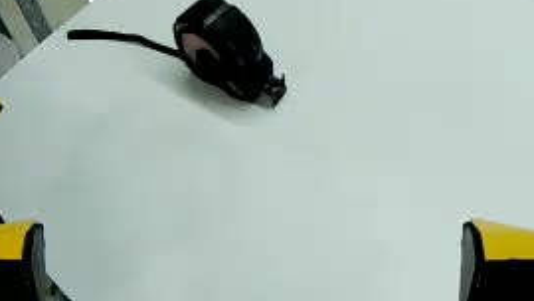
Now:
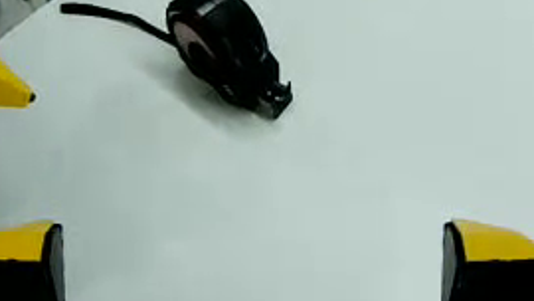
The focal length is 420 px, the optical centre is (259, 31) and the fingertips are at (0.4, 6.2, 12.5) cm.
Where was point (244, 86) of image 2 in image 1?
[245, 82]
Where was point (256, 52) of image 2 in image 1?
[254, 52]
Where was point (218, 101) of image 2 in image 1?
[223, 100]
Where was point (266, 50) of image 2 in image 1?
[261, 50]
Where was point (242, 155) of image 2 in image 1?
[245, 151]
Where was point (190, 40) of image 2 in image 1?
[198, 47]
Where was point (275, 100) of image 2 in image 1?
[273, 92]
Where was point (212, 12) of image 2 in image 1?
[216, 22]
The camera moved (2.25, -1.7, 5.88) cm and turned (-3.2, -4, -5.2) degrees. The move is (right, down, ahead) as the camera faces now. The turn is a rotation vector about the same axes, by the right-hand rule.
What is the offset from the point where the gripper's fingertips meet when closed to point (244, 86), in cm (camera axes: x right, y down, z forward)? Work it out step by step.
Same point in image 1: (245, 82)
Lens distortion: small
Corrected for the turn = (245, 82) rotated by (3.2, 4, 5.2) degrees = (271, 58)
Disparity in y = 58 - 86 = -28 px
Pixels from centre = 58 - 31 = 27 px
Depth = (focal length * move down - pixels from centre * move ahead) / disparity = (420 * (-1.7) - 27 * 5.88) / (-28) = (-714 - 158.76) / (-28) = -872.76 / (-28) = 31.2 cm
Right of the camera = (x - centre x) * depth / focal length = (244 - 259) * 31.2 / 420 = -1.1 cm
Down from the camera = (y - centre y) * depth / focal length = (86 - 31) * 31.2 / 420 = 4.1 cm
From the fingertips = (right, down, depth) - fingertips = (-1.1, 4.1, 31.2) - (0.4, 6.2, 12.5) = (-1.5, -2.1, 18.7) cm
Would closing now pinch that exact spot? no
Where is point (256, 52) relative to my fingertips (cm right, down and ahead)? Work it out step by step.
Same point in image 1: (254, 52)
Lens distortion: small
Corrected for the turn = (254, 52) rotated by (3.2, 4, 5.2) degrees = (282, 29)
Disparity in x = 282 - 256 = 26 px
Pixels from centre = 282 - 259 = 23 px
Depth = (focal length * move right - pixels from centre * move ahead) / disparity = (420 * 2.25 - 23 * 5.88) / 26 = (945 - 135.24) / 26 = 809.76 / 26 = 31.1 cm
Right of the camera = (x - centre x) * depth / focal length = (256 - 259) * 31.1 / 420 = -0.2 cm
Down from the camera = (y - centre y) * depth / focal length = (52 - 31) * 31.1 / 420 = 1.6 cm
From the fingertips = (right, down, depth) - fingertips = (-0.2, 1.6, 31.1) - (0.4, 6.2, 12.5) = (-0.6, -4.6, 18.6) cm
Would closing now pinch that exact spot? no
